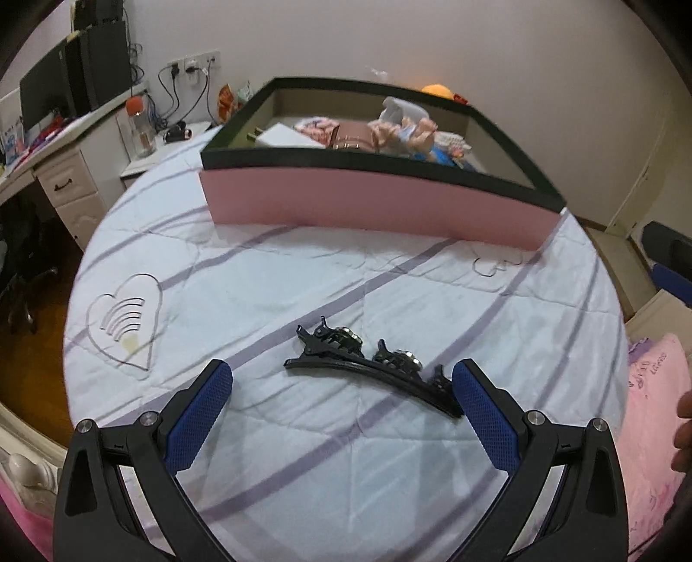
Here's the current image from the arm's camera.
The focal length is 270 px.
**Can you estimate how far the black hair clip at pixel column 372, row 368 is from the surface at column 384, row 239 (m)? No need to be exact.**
Roughly 0.10 m.

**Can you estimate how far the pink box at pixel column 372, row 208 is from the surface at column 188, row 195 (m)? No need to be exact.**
Roughly 0.15 m.

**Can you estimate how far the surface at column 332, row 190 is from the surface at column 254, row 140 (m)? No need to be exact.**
Roughly 0.10 m.

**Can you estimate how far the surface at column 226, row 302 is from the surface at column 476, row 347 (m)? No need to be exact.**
Roughly 0.15 m.

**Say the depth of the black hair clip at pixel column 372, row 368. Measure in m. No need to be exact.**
Roughly 0.12 m.

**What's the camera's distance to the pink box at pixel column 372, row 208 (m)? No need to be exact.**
Roughly 0.17 m.

